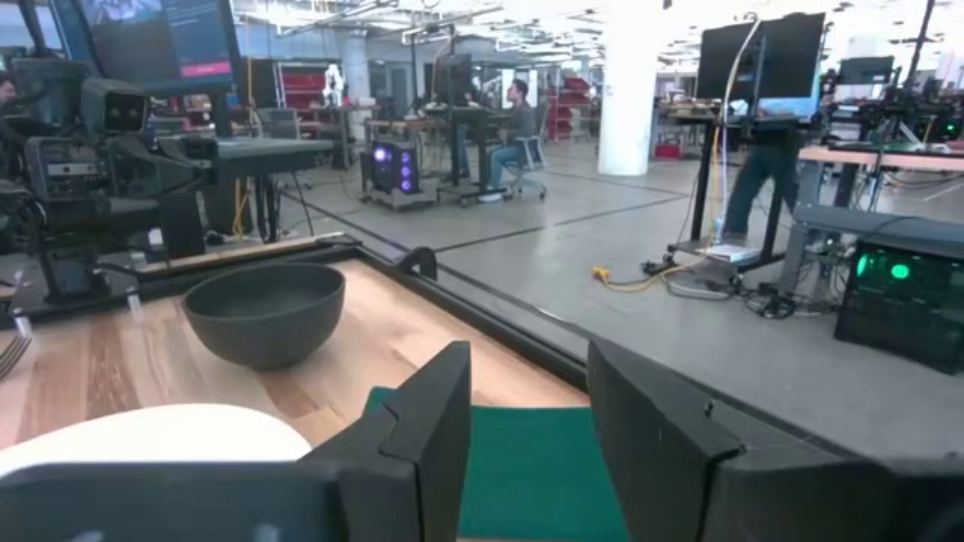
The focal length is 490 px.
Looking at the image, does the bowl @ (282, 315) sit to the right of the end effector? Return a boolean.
False
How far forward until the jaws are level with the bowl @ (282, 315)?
About 29 centimeters.
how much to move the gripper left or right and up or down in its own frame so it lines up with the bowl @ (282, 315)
Left by 19 centimeters, down by 13 centimeters.
